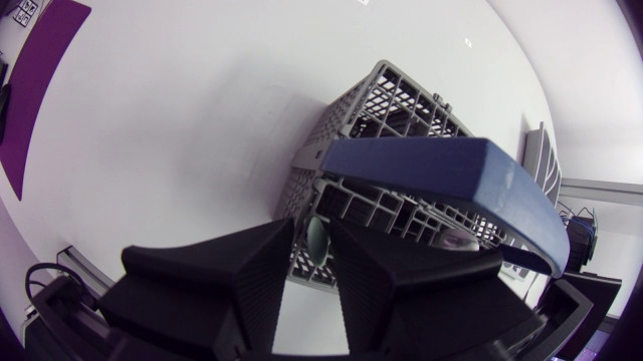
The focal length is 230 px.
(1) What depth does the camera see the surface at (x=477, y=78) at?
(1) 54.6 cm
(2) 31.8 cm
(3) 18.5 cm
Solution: 2
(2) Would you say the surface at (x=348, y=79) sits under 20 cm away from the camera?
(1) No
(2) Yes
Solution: 1
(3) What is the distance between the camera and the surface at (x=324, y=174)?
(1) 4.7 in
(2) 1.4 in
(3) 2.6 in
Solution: 1
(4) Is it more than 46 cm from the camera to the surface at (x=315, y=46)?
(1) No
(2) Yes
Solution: 1
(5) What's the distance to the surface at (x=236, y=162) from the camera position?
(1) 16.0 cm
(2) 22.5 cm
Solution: 2
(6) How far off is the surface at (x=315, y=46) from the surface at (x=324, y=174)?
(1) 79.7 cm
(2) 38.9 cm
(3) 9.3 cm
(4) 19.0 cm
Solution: 4
